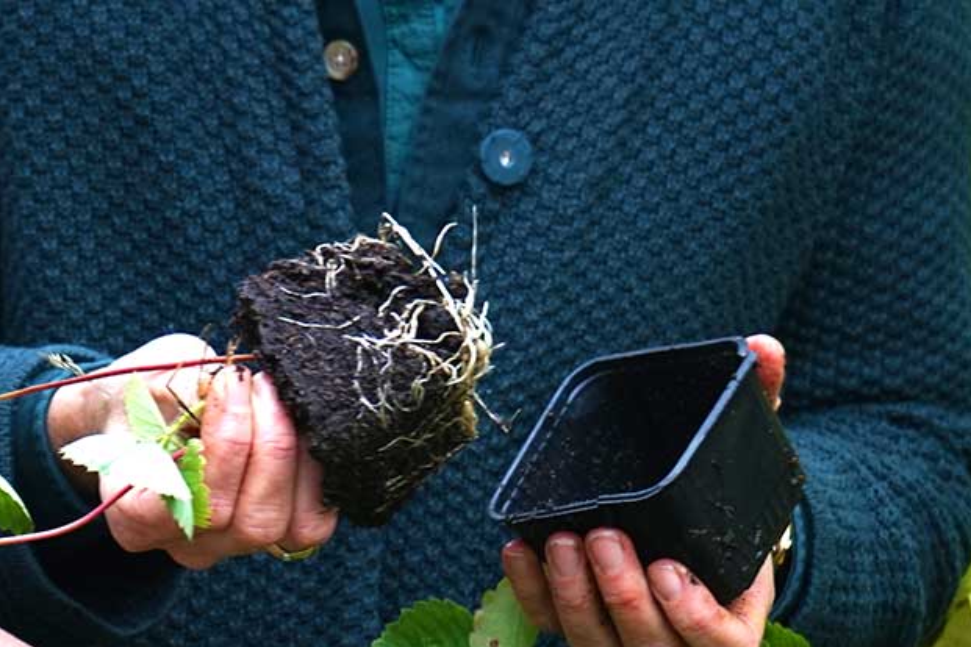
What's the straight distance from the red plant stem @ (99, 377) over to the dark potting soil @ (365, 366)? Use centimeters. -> 8.3 centimeters.
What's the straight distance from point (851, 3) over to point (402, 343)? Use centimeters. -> 36.3 centimeters.
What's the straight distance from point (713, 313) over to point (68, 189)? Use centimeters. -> 28.1 centimeters.
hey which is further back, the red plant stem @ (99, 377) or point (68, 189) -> Point (68, 189).
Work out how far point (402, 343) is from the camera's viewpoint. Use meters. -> 0.738 meters.
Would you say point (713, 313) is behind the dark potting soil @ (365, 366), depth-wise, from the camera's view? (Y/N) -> Y.
